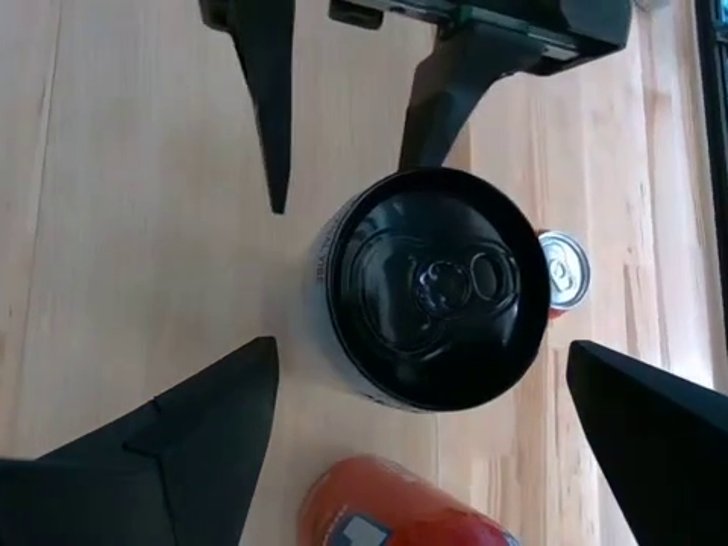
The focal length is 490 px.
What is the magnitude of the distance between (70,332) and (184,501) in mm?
191

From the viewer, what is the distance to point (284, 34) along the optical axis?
15.5cm

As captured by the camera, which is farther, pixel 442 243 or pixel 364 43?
pixel 364 43

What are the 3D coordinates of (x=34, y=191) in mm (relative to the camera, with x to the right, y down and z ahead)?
(-236, -58, 362)

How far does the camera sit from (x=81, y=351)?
0.738 ft

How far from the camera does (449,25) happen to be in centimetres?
17.5

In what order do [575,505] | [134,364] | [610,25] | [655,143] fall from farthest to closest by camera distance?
[655,143] → [575,505] → [134,364] → [610,25]

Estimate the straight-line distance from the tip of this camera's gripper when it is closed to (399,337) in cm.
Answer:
0.9

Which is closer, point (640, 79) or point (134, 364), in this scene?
point (134, 364)

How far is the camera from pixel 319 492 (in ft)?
0.743

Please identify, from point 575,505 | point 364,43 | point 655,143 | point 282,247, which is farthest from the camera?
point 655,143

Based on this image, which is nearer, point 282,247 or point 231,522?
point 231,522

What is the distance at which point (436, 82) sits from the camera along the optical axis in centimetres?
17.9

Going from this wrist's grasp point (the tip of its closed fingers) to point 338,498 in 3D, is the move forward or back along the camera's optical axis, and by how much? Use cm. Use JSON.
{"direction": "forward", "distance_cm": 9.6}

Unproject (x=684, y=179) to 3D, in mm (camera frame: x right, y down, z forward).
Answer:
(371, -108, 545)

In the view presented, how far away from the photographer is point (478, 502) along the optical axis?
1.374ft

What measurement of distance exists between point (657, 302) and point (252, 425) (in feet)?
1.749

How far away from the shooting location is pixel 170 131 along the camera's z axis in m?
0.250

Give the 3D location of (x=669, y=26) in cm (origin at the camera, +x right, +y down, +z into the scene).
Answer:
(37.4, -30.2, 57.7)

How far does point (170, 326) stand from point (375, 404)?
0.108 m

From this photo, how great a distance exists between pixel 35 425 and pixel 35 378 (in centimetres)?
2.0

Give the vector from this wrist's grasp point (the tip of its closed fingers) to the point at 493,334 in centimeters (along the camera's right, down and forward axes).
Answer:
(1.4, -0.4, 0.4)

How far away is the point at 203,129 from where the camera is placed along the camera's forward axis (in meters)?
0.254

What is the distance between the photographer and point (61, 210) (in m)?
0.231

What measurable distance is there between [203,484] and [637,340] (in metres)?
0.521

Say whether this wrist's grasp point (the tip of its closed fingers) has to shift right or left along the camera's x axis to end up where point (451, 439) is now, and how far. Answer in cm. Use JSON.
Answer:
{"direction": "right", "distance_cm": 5.9}

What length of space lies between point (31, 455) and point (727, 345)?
629 millimetres
